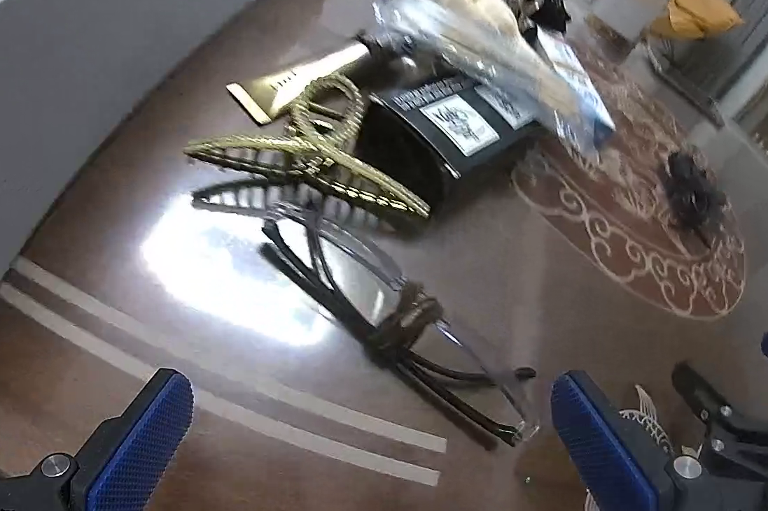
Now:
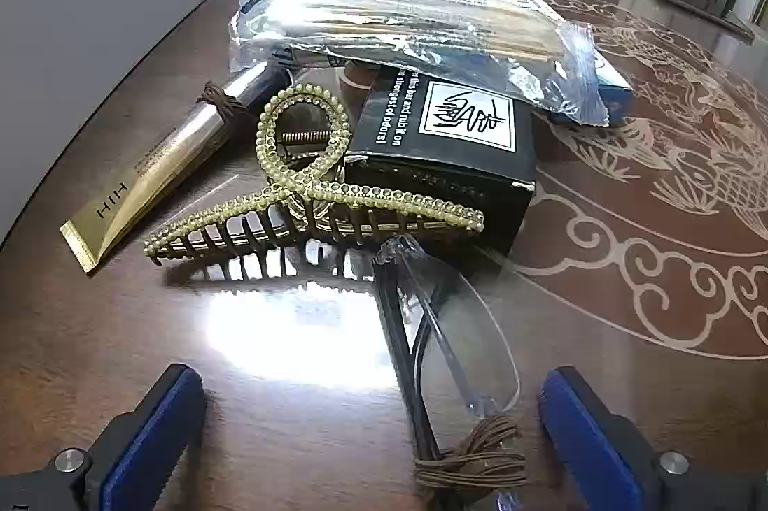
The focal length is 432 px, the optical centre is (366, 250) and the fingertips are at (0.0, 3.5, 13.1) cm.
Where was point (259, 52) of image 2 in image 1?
[393, 35]
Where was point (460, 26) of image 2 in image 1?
[525, 73]
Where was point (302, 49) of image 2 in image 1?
[426, 47]
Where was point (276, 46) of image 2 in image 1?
[409, 37]
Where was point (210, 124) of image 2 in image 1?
[363, 57]
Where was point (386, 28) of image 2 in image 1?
[479, 54]
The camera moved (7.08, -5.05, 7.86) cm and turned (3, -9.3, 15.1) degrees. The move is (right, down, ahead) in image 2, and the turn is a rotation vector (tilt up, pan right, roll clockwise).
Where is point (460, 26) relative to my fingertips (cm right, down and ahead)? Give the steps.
Same point in image 1: (525, 73)
Lens distortion: too large to triangulate
Depth: about 14.3 cm
Right of the camera: about 3.5 cm
Down from the camera: about -8.4 cm
From the fingertips = (right, down, depth) - fingertips = (3.5, -8.4, 14.3) - (0.0, 3.5, 13.1) = (3.5, -11.9, 1.2) cm
Between the fingers? no
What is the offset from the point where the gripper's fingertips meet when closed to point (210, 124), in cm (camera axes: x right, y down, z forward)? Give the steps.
Same point in image 1: (363, 57)
Lens distortion: significant, but it mostly cancels in the depth
With the camera's turn undone = (363, 57) rotated by (-3, 9.3, -15.1) degrees = (385, 81)
Parallax in x = 385 - 210 = 175 px
Pixels from centre = 385 - 366 = 19 px
Depth = (focal length * move right - pixels from centre * move ahead) / parallax = (432 * 7.08 - 19 * 7.86) / 175 = (3058.56 - 149.34) / 175 = 2909.22 / 175 = 16.6 cm
Right of the camera: about -6.5 cm
Down from the camera: about -5.2 cm
From the fingertips = (right, down, depth) - fingertips = (-6.5, -5.2, 16.6) - (0.0, 3.5, 13.1) = (-6.5, -8.7, 3.5) cm
Between the fingers? no
